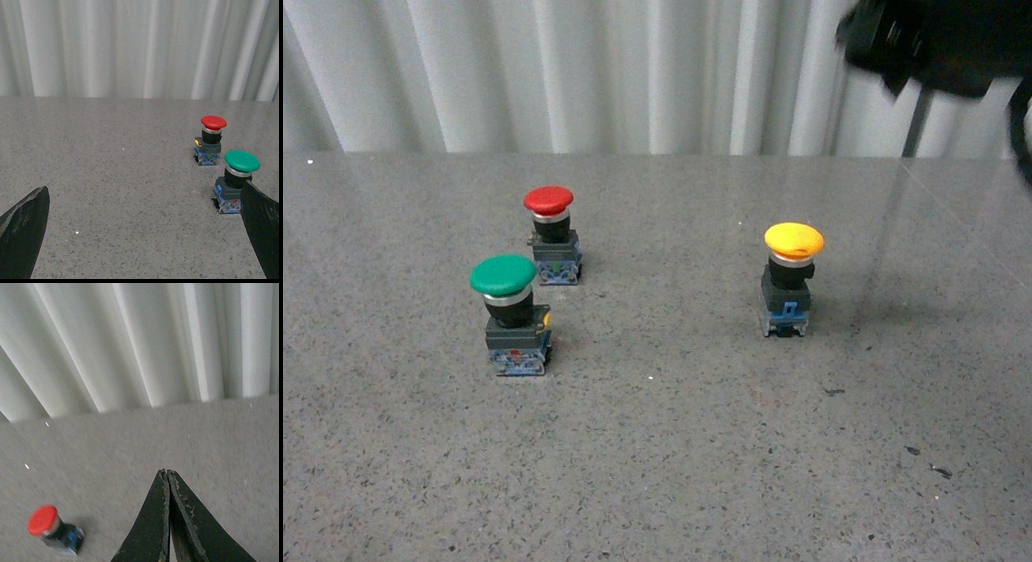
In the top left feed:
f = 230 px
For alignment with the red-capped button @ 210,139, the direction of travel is right.
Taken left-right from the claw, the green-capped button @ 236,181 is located 12.6 cm to the right.
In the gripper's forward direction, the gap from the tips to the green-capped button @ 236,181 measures 13.0 cm.
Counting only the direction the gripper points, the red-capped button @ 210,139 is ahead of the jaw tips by 23.6 cm.
